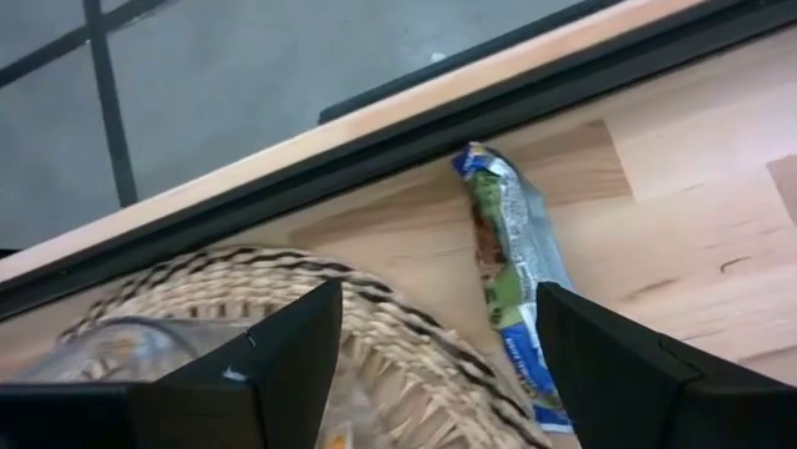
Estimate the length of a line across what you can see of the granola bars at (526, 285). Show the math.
True size ≈ 3.8 cm
Endpoints: (486, 295), (568, 276)
Apparent size = √((568 - 486)² + (295 - 276)²) = 84 px
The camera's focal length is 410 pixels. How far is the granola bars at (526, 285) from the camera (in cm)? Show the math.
Distance = focal length · true size / apparent size = 410 · 3.8 / 84 = 18.5 cm
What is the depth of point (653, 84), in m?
0.190
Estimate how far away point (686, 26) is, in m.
0.180
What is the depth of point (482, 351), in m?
0.195
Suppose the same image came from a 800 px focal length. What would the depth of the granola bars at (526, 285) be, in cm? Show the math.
Distance = focal length · true size / apparent size = 800 · 3.8 / 84 = 36.2 cm
